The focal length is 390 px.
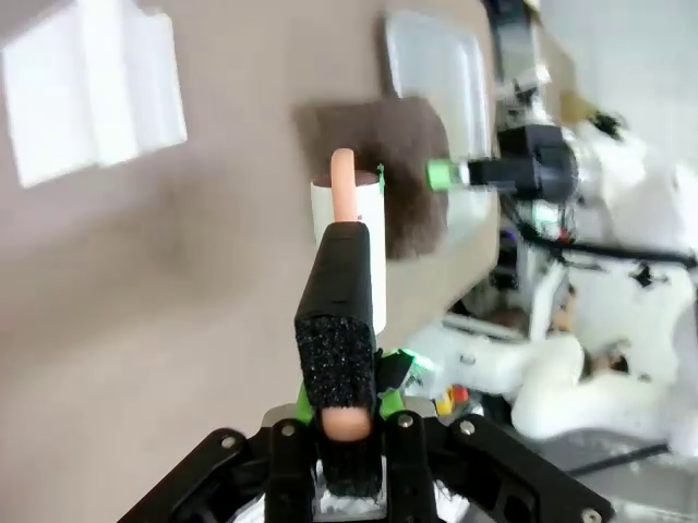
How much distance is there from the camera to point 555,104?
1.785 m

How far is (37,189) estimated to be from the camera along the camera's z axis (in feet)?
0.674

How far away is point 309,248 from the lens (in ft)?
1.410

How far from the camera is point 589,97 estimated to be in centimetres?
289.5

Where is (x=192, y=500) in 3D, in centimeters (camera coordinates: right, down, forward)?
(-4.0, 5.4, 8.1)

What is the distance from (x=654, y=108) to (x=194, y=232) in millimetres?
3864

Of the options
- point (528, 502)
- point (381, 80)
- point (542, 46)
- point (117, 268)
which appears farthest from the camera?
point (542, 46)

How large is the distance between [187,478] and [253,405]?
0.339 meters

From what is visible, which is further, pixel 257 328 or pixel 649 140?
pixel 649 140

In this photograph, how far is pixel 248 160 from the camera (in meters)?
0.346

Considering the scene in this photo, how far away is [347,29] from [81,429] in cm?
50.2

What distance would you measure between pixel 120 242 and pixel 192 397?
161 mm

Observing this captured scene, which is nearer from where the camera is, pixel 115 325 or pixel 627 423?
pixel 115 325

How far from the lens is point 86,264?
0.809 feet

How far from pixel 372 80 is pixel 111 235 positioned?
366 millimetres

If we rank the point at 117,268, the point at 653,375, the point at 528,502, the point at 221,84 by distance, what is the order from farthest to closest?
1. the point at 653,375
2. the point at 221,84
3. the point at 117,268
4. the point at 528,502

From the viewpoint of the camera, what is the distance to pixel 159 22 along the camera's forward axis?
19.8 centimetres

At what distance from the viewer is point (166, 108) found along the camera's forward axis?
22.3cm

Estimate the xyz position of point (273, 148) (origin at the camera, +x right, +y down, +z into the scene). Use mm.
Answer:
(-81, -130, 366)

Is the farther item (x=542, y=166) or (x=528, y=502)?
(x=542, y=166)

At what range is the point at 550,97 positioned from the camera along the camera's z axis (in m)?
1.698

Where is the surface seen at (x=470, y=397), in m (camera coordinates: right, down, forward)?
(0.327, 0.331, 1.062)

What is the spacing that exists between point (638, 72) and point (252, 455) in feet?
13.092
